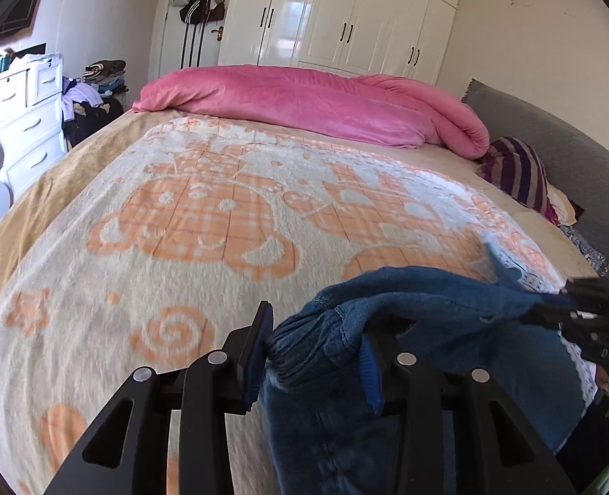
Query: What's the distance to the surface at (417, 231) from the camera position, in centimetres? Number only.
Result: 38.9
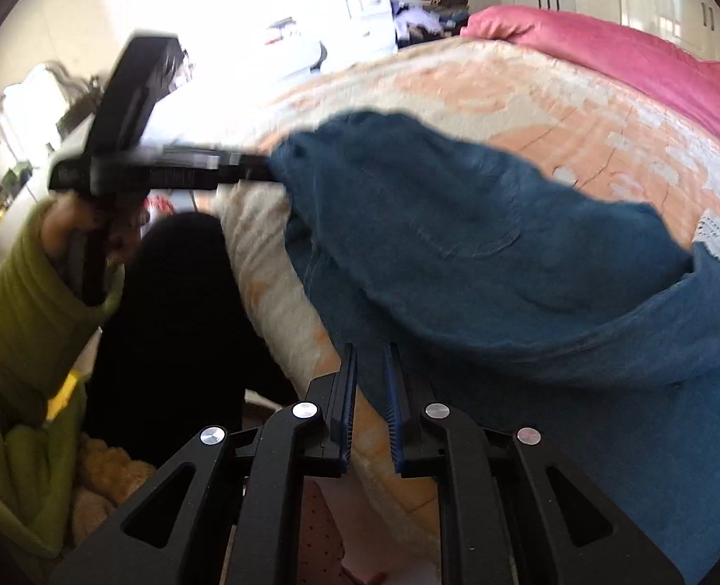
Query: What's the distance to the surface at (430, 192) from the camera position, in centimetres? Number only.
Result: 17.2
